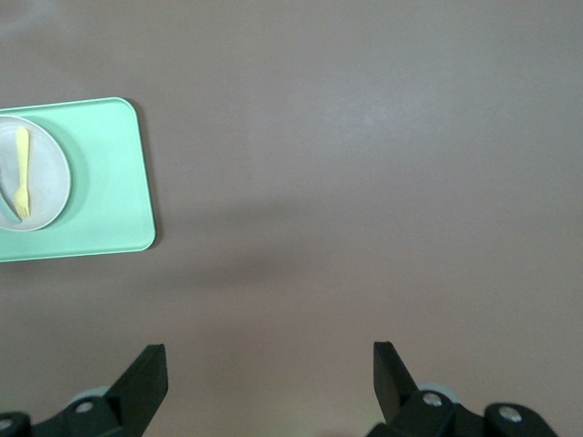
For this image, determine the depth of point (178, 389).
(A) 68.2 cm
(B) 105.3 cm
(C) 162.7 cm
(A)

Find the distance between point (419, 124) and the camera.
(A) 57.0 cm
(B) 32.8 cm
(C) 99.2 cm
(D) 18.8 cm
(A)

What's the camera's distance to point (239, 189)?
(A) 60.6 cm
(B) 17.4 cm
(C) 9.3 cm
(D) 32.5 cm
(A)

